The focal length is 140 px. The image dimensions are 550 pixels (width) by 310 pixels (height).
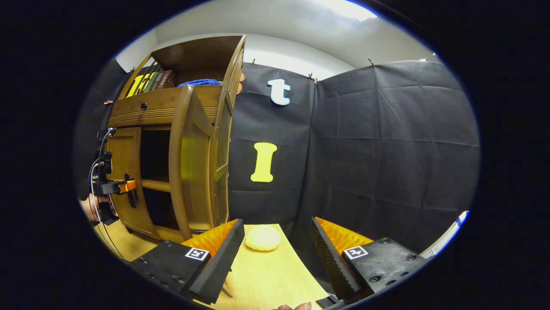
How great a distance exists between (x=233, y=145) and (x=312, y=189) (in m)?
0.70

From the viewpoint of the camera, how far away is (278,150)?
1.04 m

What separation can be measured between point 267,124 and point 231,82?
0.51 meters

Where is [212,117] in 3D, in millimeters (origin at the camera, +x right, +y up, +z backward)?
(-184, 133, -356)

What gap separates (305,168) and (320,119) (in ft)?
1.59

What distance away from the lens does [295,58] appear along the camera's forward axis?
44.10 inches

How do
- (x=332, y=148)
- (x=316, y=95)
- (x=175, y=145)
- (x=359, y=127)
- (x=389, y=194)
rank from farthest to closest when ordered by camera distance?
1. (x=316, y=95)
2. (x=332, y=148)
3. (x=359, y=127)
4. (x=389, y=194)
5. (x=175, y=145)

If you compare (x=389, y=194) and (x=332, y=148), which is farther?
(x=332, y=148)

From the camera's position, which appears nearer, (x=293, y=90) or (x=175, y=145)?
(x=175, y=145)

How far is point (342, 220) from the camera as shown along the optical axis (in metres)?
0.73

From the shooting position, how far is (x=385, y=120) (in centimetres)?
57.5

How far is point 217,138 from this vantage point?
0.40 m

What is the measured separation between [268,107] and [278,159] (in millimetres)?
457

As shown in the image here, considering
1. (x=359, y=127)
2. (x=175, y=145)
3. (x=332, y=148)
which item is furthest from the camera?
(x=332, y=148)

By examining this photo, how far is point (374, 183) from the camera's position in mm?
602

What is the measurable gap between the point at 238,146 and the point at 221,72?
0.61m

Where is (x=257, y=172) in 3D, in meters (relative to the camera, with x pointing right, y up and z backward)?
(-0.136, -0.114, -0.999)

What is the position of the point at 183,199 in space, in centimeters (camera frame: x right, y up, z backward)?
(-9.1, -4.6, -10.9)

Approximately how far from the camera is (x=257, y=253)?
1.707 feet

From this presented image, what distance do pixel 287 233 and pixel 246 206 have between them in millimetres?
539

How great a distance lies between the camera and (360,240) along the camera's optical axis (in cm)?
7.6

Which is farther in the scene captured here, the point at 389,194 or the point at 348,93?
the point at 348,93

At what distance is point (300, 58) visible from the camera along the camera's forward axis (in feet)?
3.75
